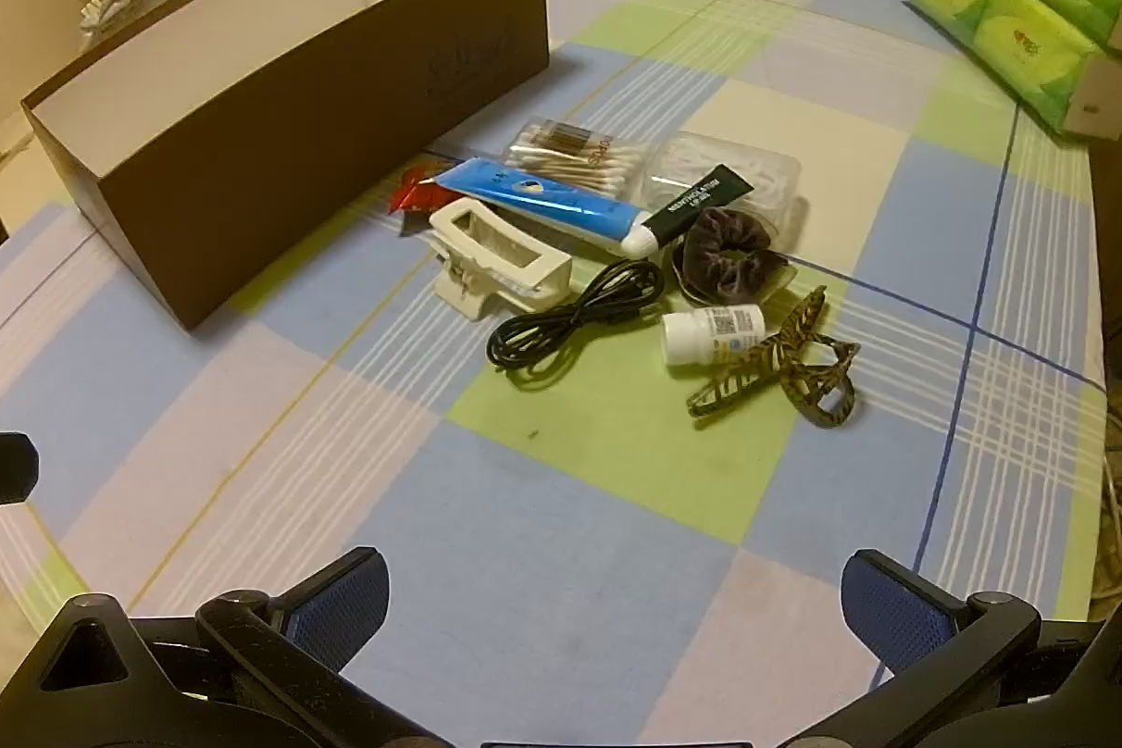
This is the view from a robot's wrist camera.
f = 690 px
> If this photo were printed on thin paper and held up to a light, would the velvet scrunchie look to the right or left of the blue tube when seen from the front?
Right
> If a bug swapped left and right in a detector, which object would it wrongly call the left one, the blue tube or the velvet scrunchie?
The velvet scrunchie
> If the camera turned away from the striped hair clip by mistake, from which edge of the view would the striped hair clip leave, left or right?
Right
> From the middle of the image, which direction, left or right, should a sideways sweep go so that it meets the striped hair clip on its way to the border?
Right
